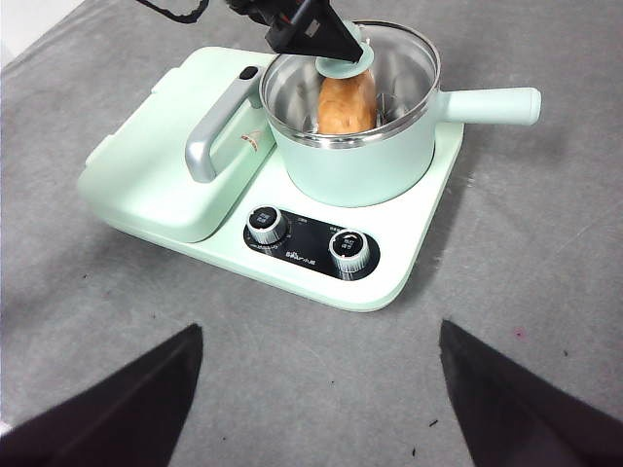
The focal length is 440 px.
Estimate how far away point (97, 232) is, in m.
0.533
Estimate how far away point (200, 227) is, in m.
0.412
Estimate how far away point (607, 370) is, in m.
0.348
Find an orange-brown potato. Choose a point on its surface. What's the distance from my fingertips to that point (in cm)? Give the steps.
Where the fingertips would meet: pixel (322, 337), depth ≈ 12.3 cm
Orange-brown potato: pixel (347, 102), depth ≈ 37.5 cm
Forward = object depth − fingertip depth = 37.5 − 12.3 = 25.2 cm
Right of the fingertips ≈ 2.3 cm
Down from the fingertips ≈ -14.0 cm
Distance = √(forward² + right² + down²) = √(25.2² + 2.3² + (-14.0)²) = 28.9 cm
